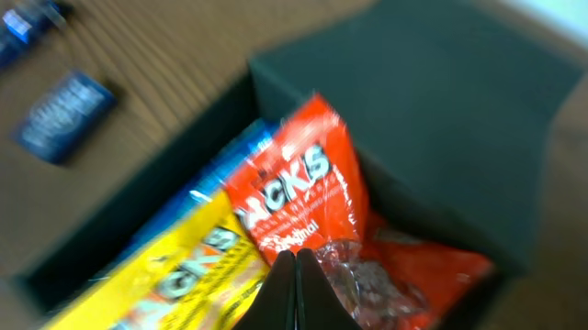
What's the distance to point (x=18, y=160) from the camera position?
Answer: 25.9 cm
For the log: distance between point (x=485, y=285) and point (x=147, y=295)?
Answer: 17.8 cm
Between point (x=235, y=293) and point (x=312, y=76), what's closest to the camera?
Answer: point (x=235, y=293)
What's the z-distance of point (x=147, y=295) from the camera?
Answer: 15.8 cm
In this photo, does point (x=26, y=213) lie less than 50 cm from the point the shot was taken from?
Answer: yes
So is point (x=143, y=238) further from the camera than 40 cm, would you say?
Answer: no
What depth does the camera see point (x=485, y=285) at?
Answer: 15.4 cm
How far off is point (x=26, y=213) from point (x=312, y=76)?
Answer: 26.0 cm
